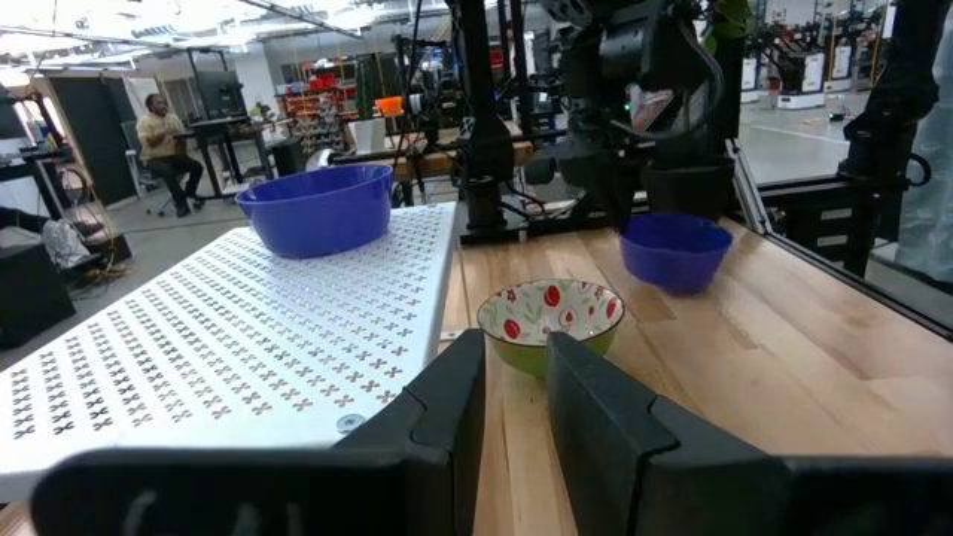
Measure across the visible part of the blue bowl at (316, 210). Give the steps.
Actual span ≈ 11.2 cm
Opposite edges: (250, 224), (388, 201)
Apparent span = sqrt((388 - 250)^2 + (224 - 201)^2) = 140 px
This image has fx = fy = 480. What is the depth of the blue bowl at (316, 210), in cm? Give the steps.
Depth = focal length * actual span / apparent span = 480 * 11.2 / 140 = 38.4 cm
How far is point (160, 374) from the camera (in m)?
0.221
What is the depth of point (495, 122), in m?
0.653
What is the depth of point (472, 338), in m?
0.099
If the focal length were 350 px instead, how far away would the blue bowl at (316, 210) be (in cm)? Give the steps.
Depth = focal length * actual span / apparent span = 350 * 11.2 / 140 = 28.0 cm
